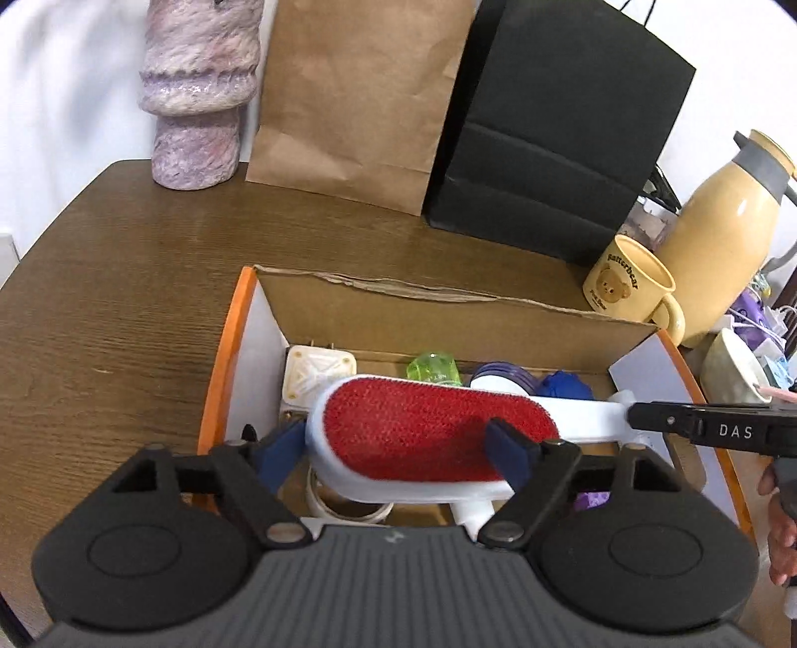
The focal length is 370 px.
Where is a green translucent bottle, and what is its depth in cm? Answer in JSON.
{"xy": [434, 369], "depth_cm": 22.9}
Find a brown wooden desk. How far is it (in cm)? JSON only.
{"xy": [125, 279], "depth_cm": 24.4}
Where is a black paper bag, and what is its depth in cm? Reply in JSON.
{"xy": [563, 130], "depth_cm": 32.7}
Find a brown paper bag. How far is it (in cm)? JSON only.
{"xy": [359, 100], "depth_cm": 33.2}
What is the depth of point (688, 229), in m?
0.351
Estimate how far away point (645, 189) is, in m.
0.385
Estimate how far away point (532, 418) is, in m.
0.173
